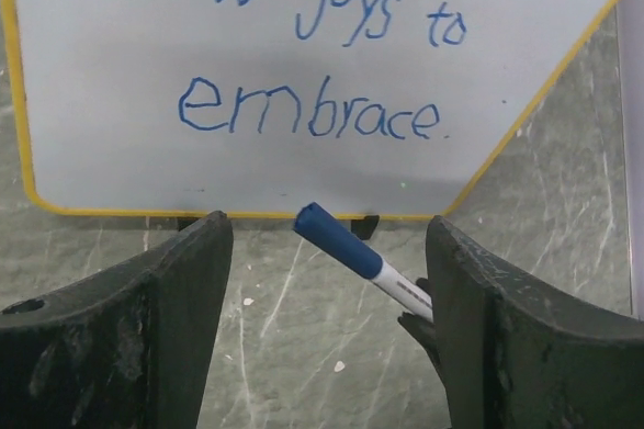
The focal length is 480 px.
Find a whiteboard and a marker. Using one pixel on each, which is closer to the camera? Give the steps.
Whiteboard: pixel (281, 55), depth ≈ 27.9 cm
Marker: pixel (319, 228), depth ≈ 16.0 cm
Depths: 16.0 < 27.9
Closer to the camera: marker
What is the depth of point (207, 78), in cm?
27.7
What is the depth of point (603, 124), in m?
0.63
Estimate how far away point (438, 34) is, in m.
0.30
